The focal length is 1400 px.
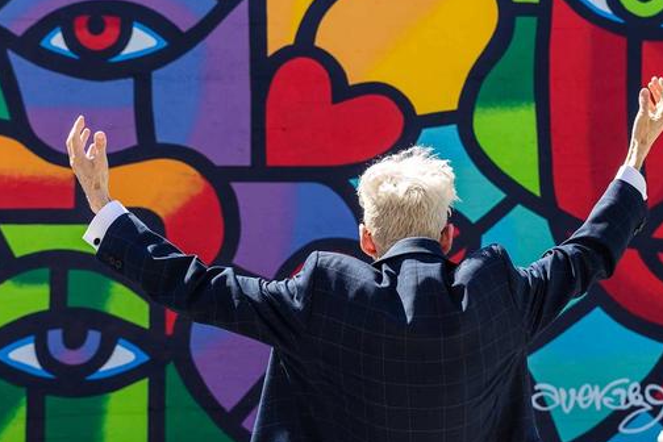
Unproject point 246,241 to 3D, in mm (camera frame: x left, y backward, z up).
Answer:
(920, -15551, -216)

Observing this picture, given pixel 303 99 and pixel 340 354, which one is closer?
pixel 340 354

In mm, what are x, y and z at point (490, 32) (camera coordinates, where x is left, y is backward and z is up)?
(-1829, -15995, 2182)

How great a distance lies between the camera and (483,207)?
620 inches

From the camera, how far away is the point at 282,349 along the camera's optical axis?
3137 mm

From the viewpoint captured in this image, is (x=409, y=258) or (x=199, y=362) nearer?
(x=409, y=258)

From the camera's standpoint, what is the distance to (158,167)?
15583 millimetres

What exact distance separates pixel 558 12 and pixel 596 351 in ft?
13.0

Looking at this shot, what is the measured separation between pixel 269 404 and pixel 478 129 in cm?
1291

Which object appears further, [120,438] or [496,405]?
[120,438]

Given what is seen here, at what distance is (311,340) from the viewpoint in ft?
10.0

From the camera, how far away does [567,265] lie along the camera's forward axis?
3.18m

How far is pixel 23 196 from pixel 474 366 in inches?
512

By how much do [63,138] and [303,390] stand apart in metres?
12.7

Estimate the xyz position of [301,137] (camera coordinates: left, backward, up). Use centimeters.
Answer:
(33, -1569, 94)

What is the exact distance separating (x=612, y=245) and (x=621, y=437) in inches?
504

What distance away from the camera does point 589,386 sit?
15.6 m

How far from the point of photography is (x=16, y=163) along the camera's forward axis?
51.0 feet

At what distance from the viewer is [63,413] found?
1534 centimetres

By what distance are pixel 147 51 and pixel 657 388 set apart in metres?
6.85

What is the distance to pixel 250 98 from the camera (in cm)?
1573
